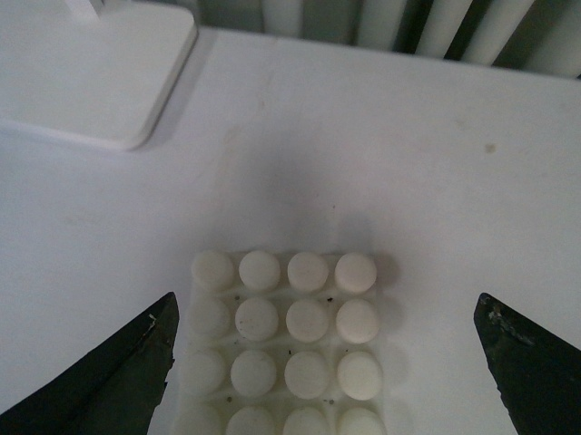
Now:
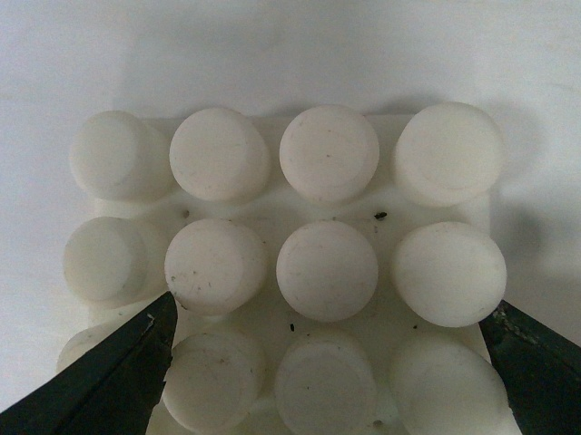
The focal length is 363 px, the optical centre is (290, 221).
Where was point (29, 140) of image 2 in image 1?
[63, 241]
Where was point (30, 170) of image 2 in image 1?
[59, 256]
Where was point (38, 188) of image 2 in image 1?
[61, 266]
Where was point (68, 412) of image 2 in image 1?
on the gripper
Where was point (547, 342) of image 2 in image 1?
on the gripper
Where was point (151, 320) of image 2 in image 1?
on the gripper
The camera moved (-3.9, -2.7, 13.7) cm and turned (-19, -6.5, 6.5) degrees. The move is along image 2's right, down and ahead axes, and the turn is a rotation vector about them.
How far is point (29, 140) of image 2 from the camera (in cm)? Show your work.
Match in image 1: (63, 241)
Lens distortion: small
Corrected for the turn = (63, 241) rotated by (19, 6.5, -6.5) degrees = (109, 144)
Parallax in x = 109 − 29 = 80 px
Pixels from centre = 109 − 290 = -181 px
Depth = (focal length × move right − pixels from centre × move ahead) ÷ parallax = (363 × (-3.9) − (-181) × 13.7) ÷ 80 = (-1415.7 − (-2479.7)) ÷ 80 = 1064 ÷ 80 = 13.3 cm
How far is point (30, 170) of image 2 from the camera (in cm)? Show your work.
Match in image 1: (59, 256)
Lens distortion: small
Corrected for the turn = (59, 256) rotated by (19, 6.5, -6.5) degrees = (109, 158)
Parallax in x = 109 − 30 = 79 px
Pixels from centre = 109 − 290 = -181 px
Depth = (focal length × move right − pixels from centre × move ahead) ÷ parallax = (363 × (-3.9) − (-181) × 13.7) ÷ 79 = (-1415.7 − (-2479.7)) ÷ 79 = 1064 ÷ 79 = 13.5 cm
